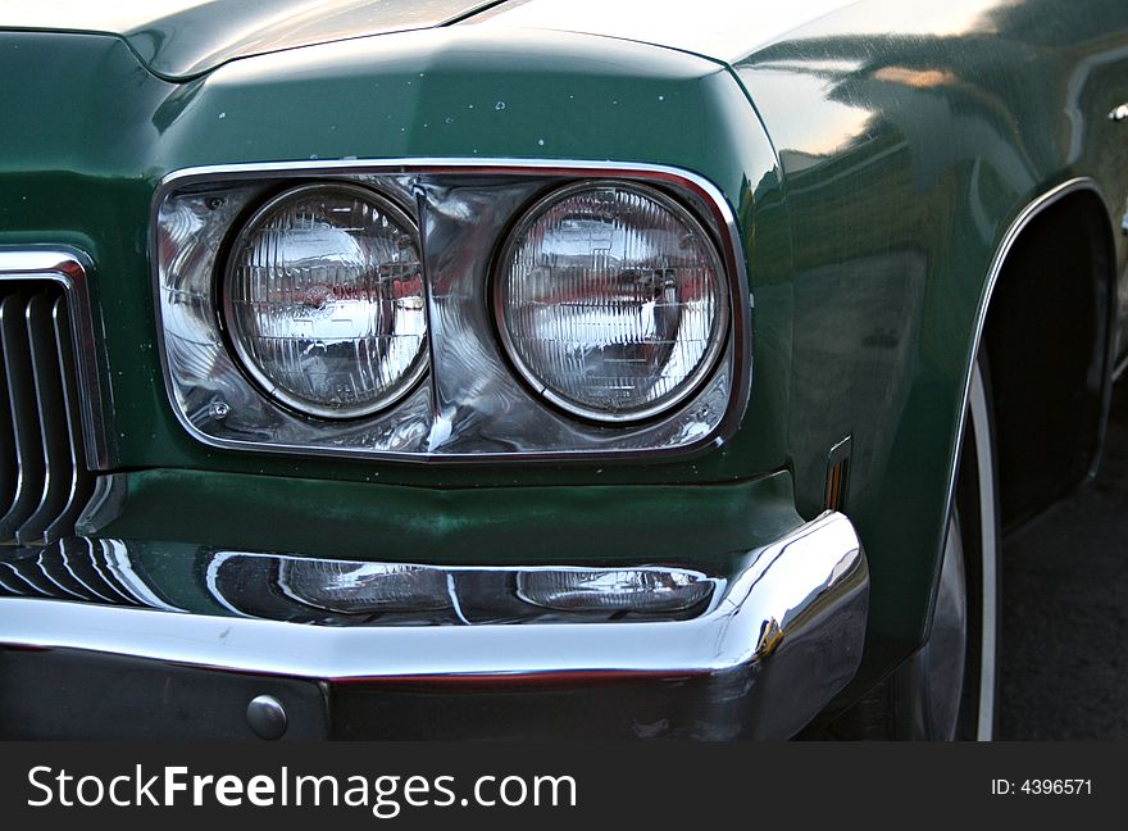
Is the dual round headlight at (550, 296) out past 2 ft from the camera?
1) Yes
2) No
1
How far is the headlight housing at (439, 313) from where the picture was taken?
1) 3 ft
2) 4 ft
2
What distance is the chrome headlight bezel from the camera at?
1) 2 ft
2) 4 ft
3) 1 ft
2
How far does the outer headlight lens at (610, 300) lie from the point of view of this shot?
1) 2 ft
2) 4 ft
2
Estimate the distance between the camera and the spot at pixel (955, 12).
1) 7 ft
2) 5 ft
2
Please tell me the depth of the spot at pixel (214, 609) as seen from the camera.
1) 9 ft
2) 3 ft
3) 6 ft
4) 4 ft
4
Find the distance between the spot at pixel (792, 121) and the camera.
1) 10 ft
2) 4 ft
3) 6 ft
2
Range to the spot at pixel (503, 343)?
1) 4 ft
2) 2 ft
1
